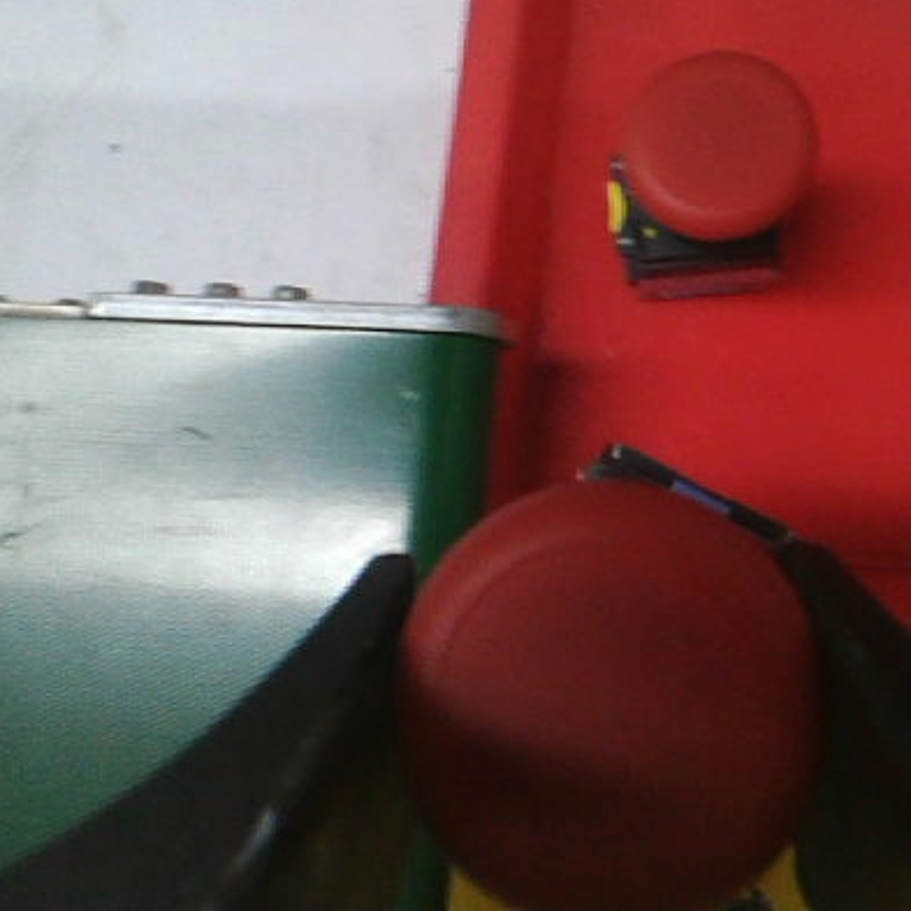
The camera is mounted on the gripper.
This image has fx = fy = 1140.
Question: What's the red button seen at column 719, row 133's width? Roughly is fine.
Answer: I'd say 4 centimetres.

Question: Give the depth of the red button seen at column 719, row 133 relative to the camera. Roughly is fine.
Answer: It's about 22 centimetres away.

